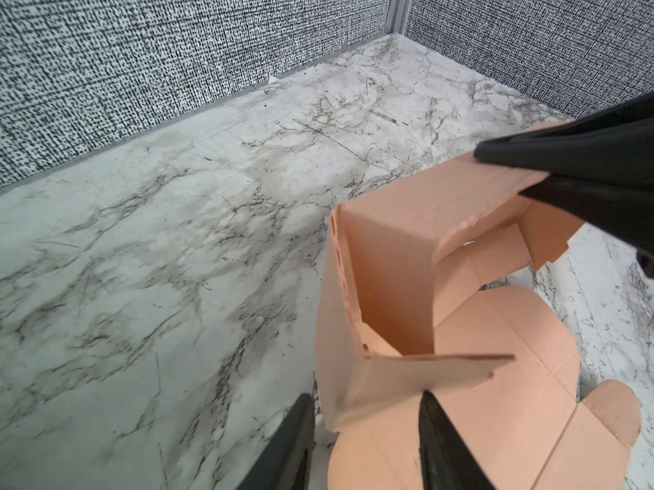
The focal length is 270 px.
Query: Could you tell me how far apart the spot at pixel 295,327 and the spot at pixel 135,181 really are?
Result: 7.6 in
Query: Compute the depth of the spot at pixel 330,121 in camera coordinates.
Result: 14.0 in
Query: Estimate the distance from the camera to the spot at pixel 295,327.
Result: 8.0 in
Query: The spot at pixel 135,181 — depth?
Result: 10.7 in
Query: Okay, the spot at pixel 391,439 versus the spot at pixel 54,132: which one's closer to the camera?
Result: the spot at pixel 391,439
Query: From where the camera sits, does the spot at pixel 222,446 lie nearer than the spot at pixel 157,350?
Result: yes
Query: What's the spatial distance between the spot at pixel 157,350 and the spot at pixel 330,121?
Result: 11.5 in
